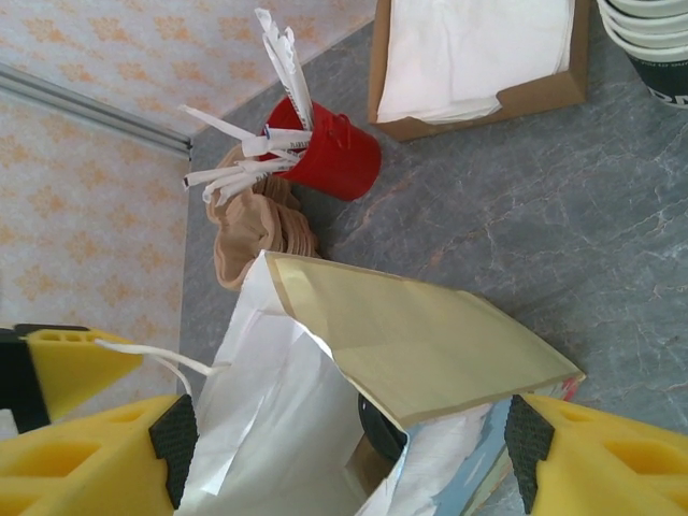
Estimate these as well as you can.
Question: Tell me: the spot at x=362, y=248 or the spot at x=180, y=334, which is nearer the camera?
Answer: spot at x=362, y=248

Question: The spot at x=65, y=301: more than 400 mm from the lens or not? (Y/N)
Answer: Y

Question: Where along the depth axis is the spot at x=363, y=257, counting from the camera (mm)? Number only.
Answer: 512

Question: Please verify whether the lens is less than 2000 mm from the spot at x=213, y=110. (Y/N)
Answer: Y

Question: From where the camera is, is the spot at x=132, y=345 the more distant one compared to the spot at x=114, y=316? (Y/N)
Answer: N

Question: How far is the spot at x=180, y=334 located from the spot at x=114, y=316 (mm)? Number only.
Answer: 127

